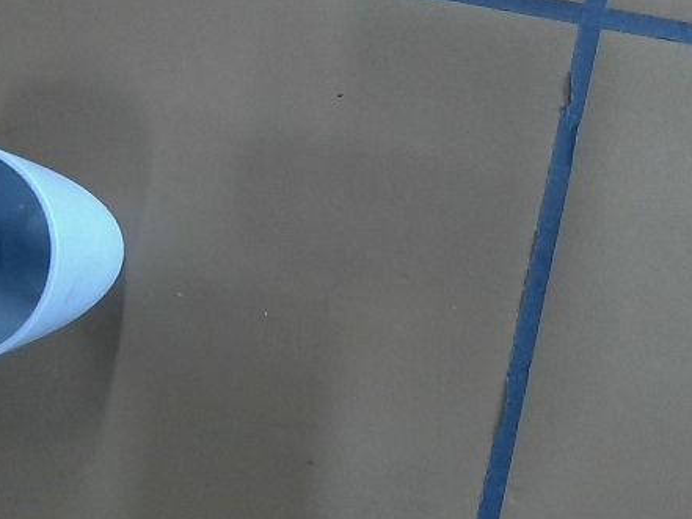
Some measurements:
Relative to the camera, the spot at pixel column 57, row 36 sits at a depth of 346 millimeters.
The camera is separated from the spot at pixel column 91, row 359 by 350 millimeters.
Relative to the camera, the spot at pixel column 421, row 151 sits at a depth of 343 millimeters.
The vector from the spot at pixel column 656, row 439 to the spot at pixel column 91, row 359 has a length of 267 millimeters.
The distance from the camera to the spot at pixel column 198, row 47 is 344 millimeters.
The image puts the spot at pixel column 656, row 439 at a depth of 343 millimeters.
